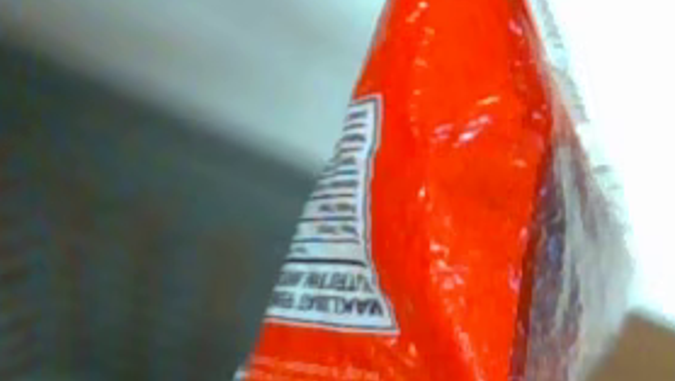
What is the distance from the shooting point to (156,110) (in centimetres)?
66.4

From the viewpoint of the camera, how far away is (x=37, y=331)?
555mm

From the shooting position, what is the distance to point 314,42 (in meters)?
0.580

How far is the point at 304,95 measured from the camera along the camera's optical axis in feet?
2.061

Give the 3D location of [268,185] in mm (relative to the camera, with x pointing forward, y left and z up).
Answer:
(647, 50, 3)

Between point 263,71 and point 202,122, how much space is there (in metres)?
0.074

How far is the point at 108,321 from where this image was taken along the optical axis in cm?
56.7

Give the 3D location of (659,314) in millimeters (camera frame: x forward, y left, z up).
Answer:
(649, -281, -108)

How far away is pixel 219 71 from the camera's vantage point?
2.110 ft

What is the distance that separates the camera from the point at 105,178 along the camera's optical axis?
62.3 cm

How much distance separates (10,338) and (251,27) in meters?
0.259

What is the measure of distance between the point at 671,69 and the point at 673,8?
0.153 ft

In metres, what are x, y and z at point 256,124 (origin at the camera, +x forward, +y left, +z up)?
(0.663, 0.060, 0.051)

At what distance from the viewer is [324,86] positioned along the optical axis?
610 millimetres

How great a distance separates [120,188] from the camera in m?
0.622
